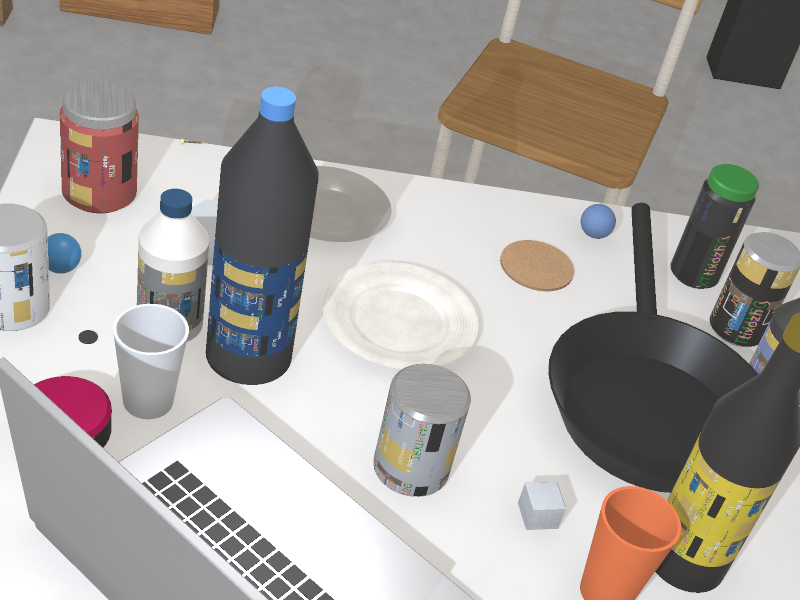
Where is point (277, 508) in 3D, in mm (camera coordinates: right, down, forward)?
(-110, 187, 1076)

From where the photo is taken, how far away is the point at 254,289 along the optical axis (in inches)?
43.92

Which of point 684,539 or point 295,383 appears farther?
point 295,383

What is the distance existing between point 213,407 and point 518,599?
1.113 ft

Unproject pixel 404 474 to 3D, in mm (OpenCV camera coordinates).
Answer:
(4, 160, 1104)

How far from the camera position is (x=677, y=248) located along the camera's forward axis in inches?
56.51

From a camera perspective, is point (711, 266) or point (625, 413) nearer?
point (625, 413)

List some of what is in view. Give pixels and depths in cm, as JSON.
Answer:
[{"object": "can", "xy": [755, 288], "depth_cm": 131.3}, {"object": "cube", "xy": [541, 505], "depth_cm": 110.3}]

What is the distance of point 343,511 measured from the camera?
1.086m

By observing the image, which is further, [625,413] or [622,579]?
[625,413]

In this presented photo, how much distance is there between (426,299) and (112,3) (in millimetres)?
2444

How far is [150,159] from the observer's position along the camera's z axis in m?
1.450

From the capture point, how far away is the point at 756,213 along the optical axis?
3.296 metres

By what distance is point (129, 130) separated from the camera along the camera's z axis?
130.2 centimetres

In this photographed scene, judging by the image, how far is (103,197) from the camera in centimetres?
133.8

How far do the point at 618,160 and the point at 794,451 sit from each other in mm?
1599

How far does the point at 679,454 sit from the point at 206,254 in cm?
51.7

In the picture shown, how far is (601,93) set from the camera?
2721 mm
